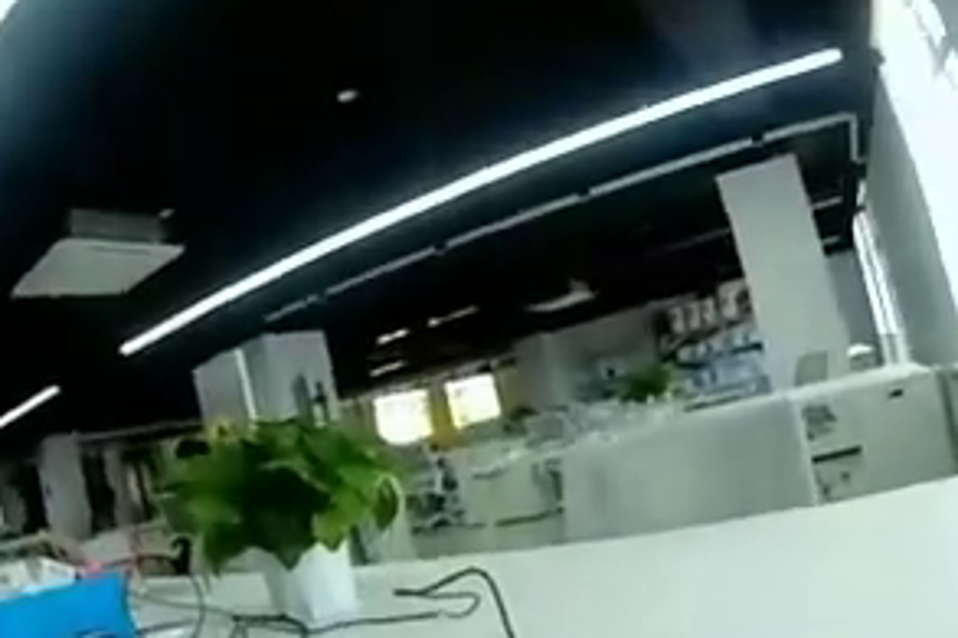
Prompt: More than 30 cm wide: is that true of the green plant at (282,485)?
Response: Nope

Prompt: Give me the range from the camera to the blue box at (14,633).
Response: ~66 cm

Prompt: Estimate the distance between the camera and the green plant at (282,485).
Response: ~95 cm

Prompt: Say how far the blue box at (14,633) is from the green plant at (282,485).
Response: ~43 cm

